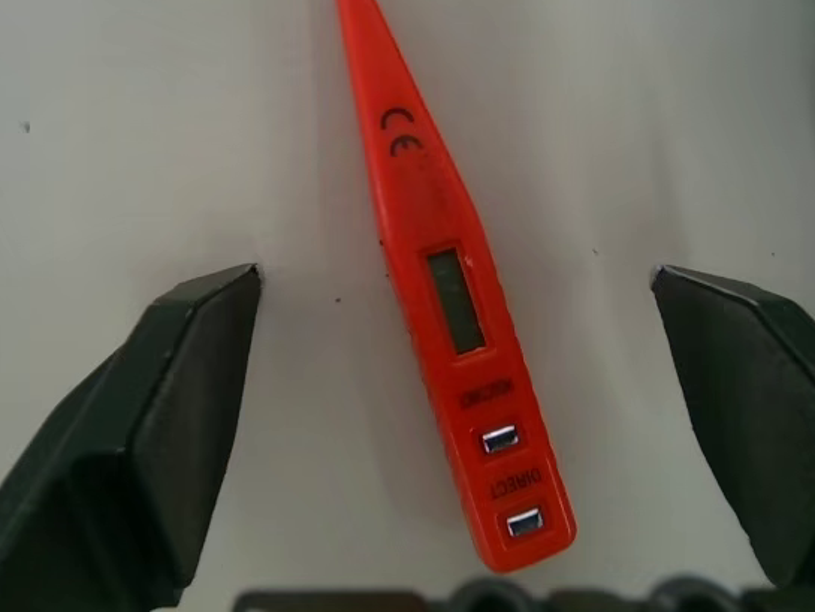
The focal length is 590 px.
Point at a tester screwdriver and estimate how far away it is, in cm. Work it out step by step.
Location: (444, 267)
Endpoints: (382, 242), (476, 212)
Span in pixels = sqrt((476 - 382)**2 + (242 - 212)**2) = 99 px
Real span ~ 1.6 cm
Distance = focal length * real span / span in pixels = 590 * 1.6 / 99 = 9.5 cm
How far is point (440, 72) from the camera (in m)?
0.106
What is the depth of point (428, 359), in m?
0.095
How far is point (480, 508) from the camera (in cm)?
9.5
